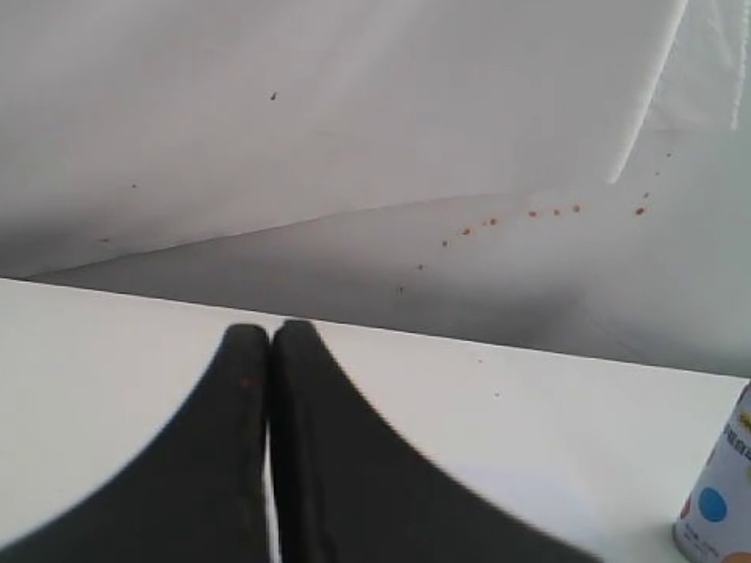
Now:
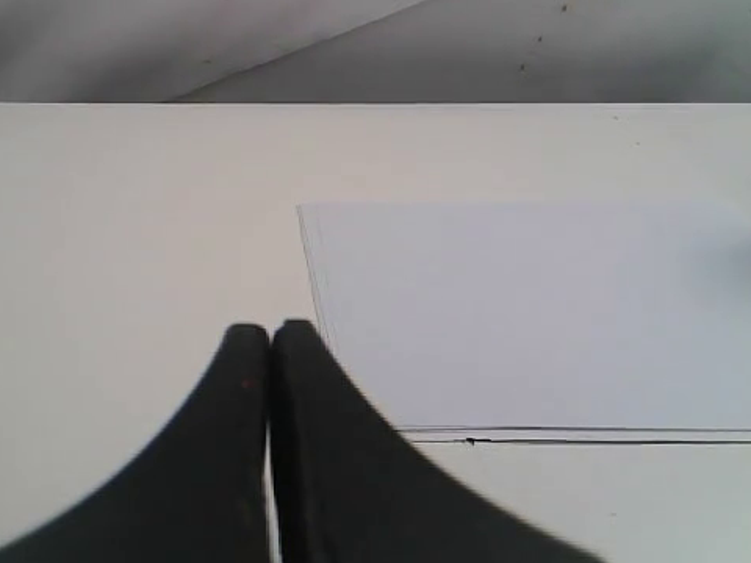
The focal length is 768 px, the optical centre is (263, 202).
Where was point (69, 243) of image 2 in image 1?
out of view
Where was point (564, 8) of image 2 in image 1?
[444, 244]
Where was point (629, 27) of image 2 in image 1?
[501, 268]
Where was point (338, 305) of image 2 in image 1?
out of view
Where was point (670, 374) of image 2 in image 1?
out of view
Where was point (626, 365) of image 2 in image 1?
out of view
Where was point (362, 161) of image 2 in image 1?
hidden
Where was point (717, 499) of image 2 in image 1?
out of view
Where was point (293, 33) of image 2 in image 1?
[192, 227]
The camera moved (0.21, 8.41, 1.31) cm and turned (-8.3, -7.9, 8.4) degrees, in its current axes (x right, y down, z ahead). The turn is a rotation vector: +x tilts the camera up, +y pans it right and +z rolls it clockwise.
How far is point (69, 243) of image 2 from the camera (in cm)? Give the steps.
Match in image 1: out of view, so can't triangulate
Depth by eye: about 49.8 cm
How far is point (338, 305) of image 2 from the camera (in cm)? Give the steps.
Match in image 1: out of view, so can't triangulate
Depth by eye: about 45.5 cm
